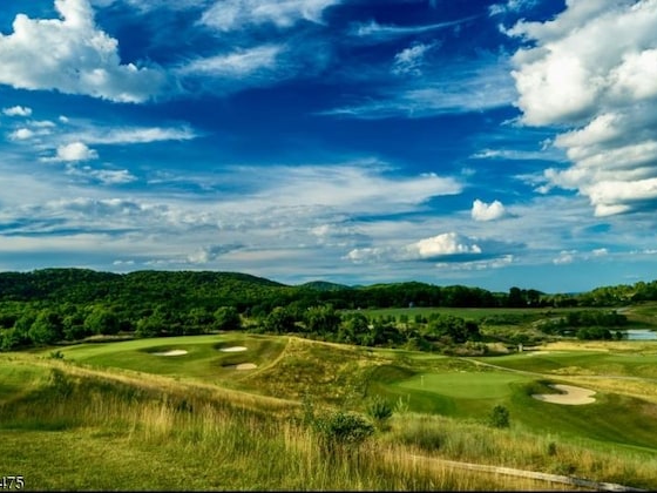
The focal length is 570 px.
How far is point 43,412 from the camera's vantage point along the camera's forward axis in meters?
16.9

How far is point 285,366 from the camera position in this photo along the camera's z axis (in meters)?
45.6

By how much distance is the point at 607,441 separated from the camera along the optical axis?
2509 centimetres

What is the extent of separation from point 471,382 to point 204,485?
3395cm

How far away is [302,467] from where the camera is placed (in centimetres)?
912

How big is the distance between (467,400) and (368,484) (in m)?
27.1

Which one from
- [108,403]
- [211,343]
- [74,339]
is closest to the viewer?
[108,403]

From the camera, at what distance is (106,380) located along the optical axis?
66.9 feet

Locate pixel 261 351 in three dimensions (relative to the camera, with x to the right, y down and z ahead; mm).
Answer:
(-5979, 9333, 50607)

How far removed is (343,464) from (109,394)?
11818 mm

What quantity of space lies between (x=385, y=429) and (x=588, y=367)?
48.2m

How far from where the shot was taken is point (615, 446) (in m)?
21.3

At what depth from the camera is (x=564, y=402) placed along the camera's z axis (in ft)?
113

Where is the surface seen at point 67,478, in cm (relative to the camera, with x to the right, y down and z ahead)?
(-409, 364, 898)

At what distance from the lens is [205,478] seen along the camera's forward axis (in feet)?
29.2

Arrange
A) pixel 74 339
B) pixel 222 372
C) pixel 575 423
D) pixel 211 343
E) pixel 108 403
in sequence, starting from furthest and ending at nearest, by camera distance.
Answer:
pixel 74 339
pixel 211 343
pixel 222 372
pixel 575 423
pixel 108 403

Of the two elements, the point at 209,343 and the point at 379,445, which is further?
the point at 209,343

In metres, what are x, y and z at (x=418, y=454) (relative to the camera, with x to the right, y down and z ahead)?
(1.66, 3.85, 10.51)

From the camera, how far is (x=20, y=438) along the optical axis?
1291cm

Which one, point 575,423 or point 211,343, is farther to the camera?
point 211,343

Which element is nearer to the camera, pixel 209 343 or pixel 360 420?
pixel 360 420

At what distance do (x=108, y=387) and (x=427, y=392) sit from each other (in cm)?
2180

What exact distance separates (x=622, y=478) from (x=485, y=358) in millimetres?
63512
